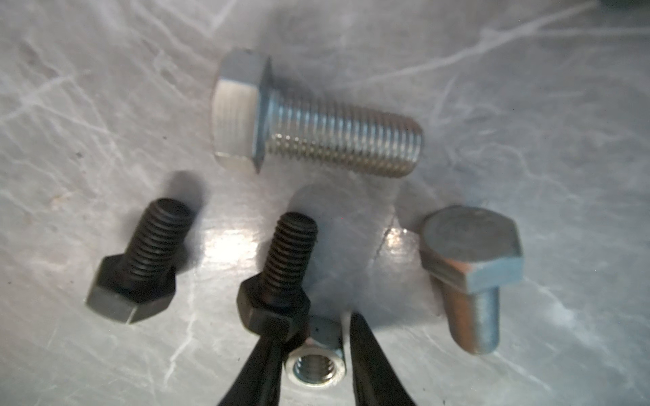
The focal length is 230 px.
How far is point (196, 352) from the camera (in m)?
0.104
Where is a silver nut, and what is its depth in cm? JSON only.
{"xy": [315, 366], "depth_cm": 8.8}
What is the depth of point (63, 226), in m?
0.082
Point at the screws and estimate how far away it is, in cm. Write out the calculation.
Location: (317, 122)
Edge pixels: (211, 100), (418, 159)
Size in pixels = sqrt((418 - 211)**2 + (159 - 100)**2) = 215 px
Real size ~ 4.9 cm
Depth = focal length * real size / size in pixels = 230 * 4.9 / 215 = 5.2 cm
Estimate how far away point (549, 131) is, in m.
0.068
